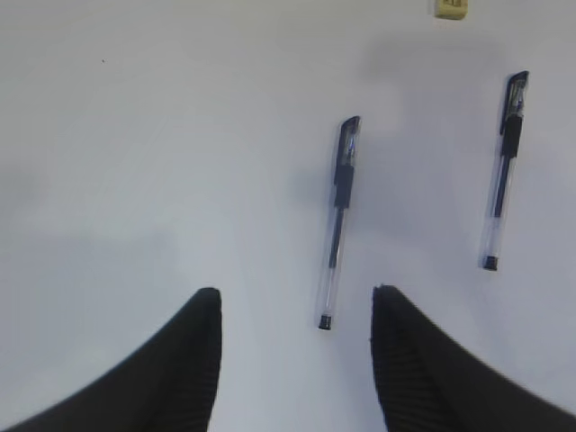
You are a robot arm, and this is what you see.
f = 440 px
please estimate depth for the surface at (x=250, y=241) I'd say 307 millimetres.
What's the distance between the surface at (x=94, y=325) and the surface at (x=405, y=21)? I'd say 317 millimetres.
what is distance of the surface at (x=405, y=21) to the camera The depth is 347 millimetres.
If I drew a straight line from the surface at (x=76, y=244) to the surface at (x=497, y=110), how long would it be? That's roughly 316 millimetres.
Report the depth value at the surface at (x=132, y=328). 294 millimetres, roughly.
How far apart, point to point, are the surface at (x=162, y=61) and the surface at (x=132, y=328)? I'd say 194 millimetres.
